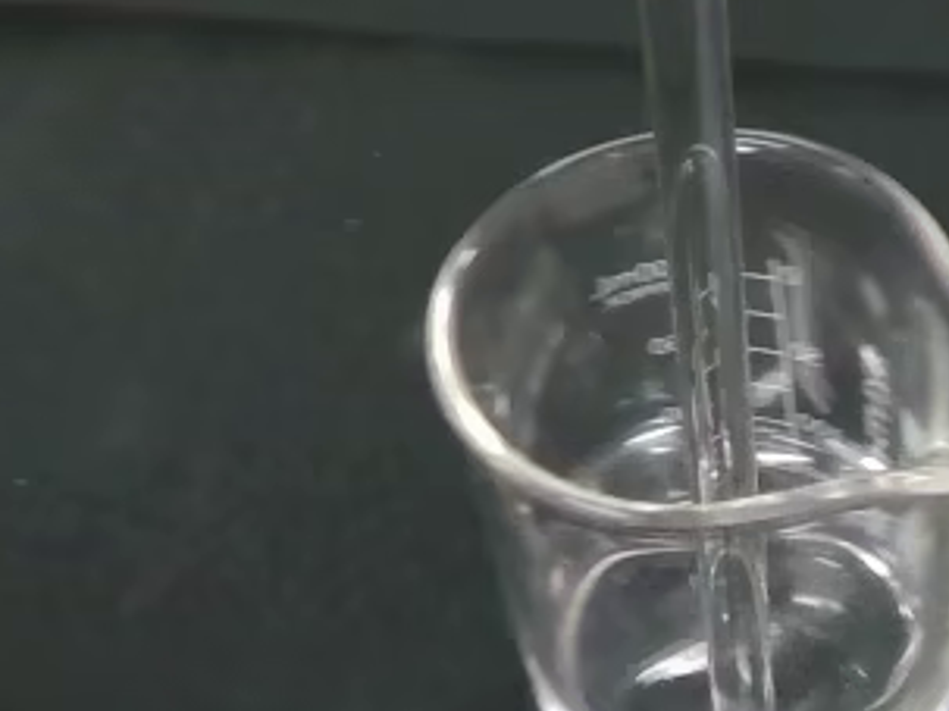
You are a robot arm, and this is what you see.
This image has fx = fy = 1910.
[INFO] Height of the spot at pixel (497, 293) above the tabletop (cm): 8.9
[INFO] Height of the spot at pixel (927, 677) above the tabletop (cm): 1.9
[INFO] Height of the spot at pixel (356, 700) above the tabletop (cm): 0.0
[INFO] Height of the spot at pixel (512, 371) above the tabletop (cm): 7.7
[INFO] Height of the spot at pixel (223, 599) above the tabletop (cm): 0.0
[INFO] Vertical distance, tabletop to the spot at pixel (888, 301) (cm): 8.1
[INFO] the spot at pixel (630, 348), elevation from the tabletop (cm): 6.0
